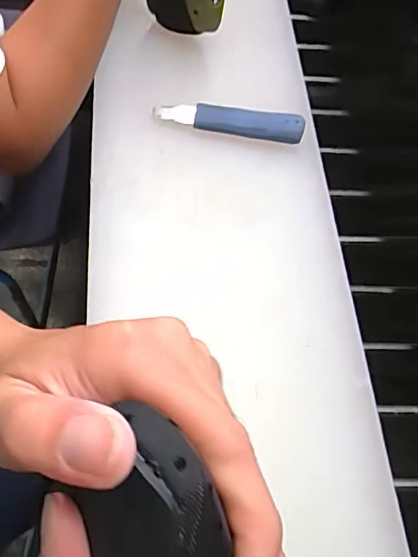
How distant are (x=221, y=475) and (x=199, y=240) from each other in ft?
1.221

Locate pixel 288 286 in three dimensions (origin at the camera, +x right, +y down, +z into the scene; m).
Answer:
(0.069, 0.008, 0.504)

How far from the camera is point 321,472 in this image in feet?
1.472

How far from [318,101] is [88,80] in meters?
0.350

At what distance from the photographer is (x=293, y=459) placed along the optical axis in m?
0.457

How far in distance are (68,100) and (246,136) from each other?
7.60 inches

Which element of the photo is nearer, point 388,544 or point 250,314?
point 388,544

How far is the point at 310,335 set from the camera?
0.482 metres

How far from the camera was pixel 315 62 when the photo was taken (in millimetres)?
750

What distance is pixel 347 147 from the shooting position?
2.236 ft

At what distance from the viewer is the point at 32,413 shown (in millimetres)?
146

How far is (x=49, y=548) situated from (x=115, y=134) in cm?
44.5

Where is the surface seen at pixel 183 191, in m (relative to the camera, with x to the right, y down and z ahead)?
(-0.030, -0.086, 0.534)

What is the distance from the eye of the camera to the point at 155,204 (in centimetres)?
52.1

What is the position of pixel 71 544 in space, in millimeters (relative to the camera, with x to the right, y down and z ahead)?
(-44, 84, 159)

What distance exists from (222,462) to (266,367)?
12.70 inches

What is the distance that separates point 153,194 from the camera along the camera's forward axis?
52.3 centimetres

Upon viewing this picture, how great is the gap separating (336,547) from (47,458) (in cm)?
35.9

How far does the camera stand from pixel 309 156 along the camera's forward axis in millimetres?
570
